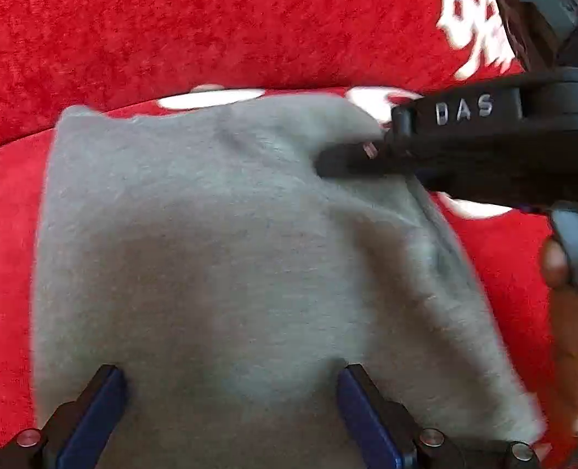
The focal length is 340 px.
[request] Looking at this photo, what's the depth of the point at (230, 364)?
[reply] 12.6 cm
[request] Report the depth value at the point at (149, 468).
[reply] 9.9 cm
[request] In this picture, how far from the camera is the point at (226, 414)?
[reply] 11.5 cm
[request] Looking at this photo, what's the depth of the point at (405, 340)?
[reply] 14.0 cm
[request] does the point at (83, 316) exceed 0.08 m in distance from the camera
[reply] yes
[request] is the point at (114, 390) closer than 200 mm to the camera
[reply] yes
